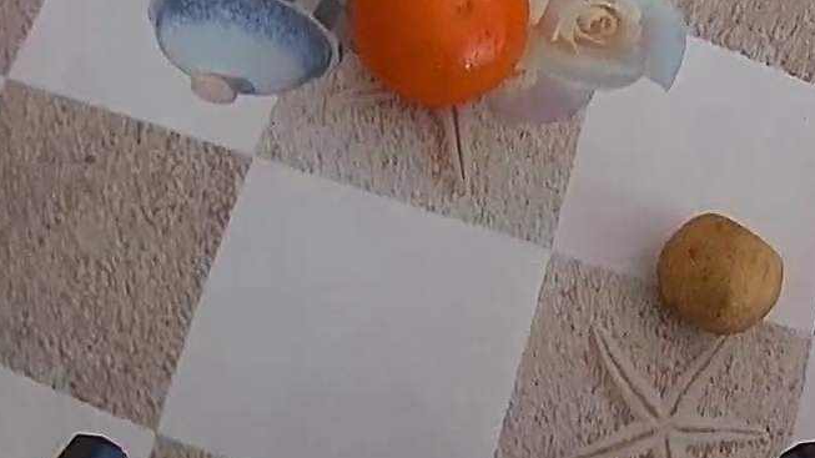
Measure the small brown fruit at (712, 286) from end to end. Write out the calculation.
Physical span ≈ 2.4 cm
Opposite edges: (691, 329), (743, 225)
Span in the image = √((743 - 691)² + (329 - 225)²) = 116 px
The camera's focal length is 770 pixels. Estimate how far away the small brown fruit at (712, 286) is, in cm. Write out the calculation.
Distance = focal length × physical span / span in the image = 770 × 2.4 / 116 = 15.9 cm
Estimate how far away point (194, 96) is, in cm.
16.8
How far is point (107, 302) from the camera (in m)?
0.154
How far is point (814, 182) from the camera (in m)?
0.176
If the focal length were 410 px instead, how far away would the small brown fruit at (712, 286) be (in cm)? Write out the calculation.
Distance = focal length × physical span / span in the image = 410 × 2.4 / 116 = 8.5 cm
